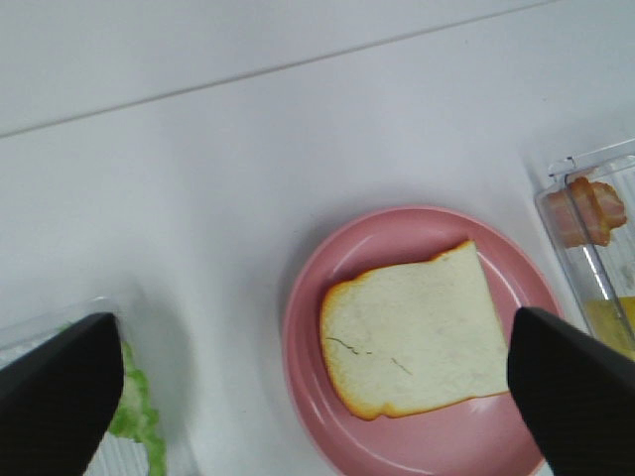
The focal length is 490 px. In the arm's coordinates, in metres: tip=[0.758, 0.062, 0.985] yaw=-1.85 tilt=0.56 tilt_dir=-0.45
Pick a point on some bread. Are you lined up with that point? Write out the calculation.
Bread: at (413, 341)
Where the gripper would land: (272, 321)
Error right in the image ~ 0.098 m
Error up in the image ~ -0.011 m
Image right, in the arm's axes = (cos(yaw), sin(yaw)) = (cos(-1.85), sin(-1.85)) = (-0.276, -0.961)
Image up, in the arm's axes = (-sin(yaw), cos(yaw)) = (0.961, -0.276)
Move = error right * image right + error up * image up = 0.098 * (-0.276, -0.961) + (-0.011) * (0.961, -0.276) = (-0.038, -0.091) m
Target = tip + move = (0.758, 0.062) + (-0.038, -0.091) = (0.720, -0.029) m
Distance to move = sqrt((-0.038)**2 + (-0.091)**2) = 0.099 m
Lined up (within 0.02 m)? 0.099 >= 0.02, so no
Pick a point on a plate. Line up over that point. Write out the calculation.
Plate: at (477, 436)
Where the gripper would land: (272, 321)
Error right in the image ~ 0.152 m
Error up in the image ~ -0.079 m
Image right, in the arm's axes = (cos(yaw), sin(yaw)) = (cos(-1.85), sin(-1.85)) = (-0.276, -0.961)
Image up, in the arm's axes = (-sin(yaw), cos(yaw)) = (0.961, -0.276)
Move = error right * image right + error up * image up = 0.152 * (-0.276, -0.961) + (-0.079) * (0.961, -0.276) = (-0.118, -0.124) m
Target = tip + move = (0.758, 0.062) + (-0.118, -0.124) = (0.640, -0.062) m
Distance to move = sqrt((-0.118)**2 + (-0.124)**2) = 0.171 m
Lined up before moving (within 0.02 m)? 0.171 >= 0.02, so no
